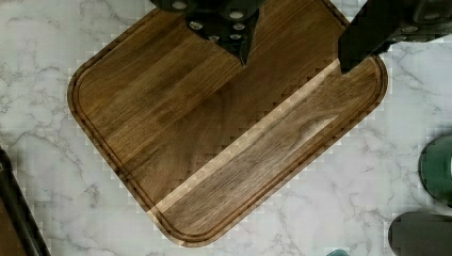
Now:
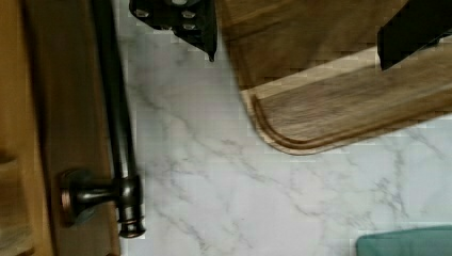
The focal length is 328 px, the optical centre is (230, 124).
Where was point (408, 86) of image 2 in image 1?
[265, 162]
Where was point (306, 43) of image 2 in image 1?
[182, 158]
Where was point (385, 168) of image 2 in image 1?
[274, 226]
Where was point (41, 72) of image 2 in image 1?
out of view
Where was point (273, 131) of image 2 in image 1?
[181, 234]
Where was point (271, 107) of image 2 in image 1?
[173, 215]
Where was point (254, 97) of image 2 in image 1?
[158, 213]
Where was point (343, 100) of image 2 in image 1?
[224, 189]
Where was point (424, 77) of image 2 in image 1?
[273, 151]
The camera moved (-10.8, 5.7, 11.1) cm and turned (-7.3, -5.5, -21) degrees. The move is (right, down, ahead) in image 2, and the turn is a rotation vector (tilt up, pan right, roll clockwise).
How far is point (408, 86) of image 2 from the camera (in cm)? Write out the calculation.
In image 1: (265, 162)
Lens distortion: small
With the camera's turn undone = (265, 162) rotated by (7.3, 5.5, 21) degrees = (288, 137)
Disparity in x = 288 - 408 = -120 px
Pixels from centre = 288 - 230 = 58 px
Depth = (focal length * move right - pixels from centre * move ahead) / disparity = (328 * (-10.8) - 58 * 11.1) / (-120) = (-3542.4 - 643.8) / (-120) = -4186.2 / (-120) = 34.9 cm
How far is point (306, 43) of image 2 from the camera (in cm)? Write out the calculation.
In image 1: (182, 158)
Lens distortion: small
With the camera's turn undone = (182, 158) rotated by (7.3, 5.5, 21) degrees = (212, 103)
Disparity in x = 212 - 306 = -94 px
Pixels from centre = 212 - 230 = -18 px
Depth = (focal length * move right - pixels from centre * move ahead) / disparity = (328 * (-10.8) - (-18) * 11.1) / (-94) = (-3542.4 - (-199.8)) / (-94) = -3342.6 / (-94) = 35.6 cm
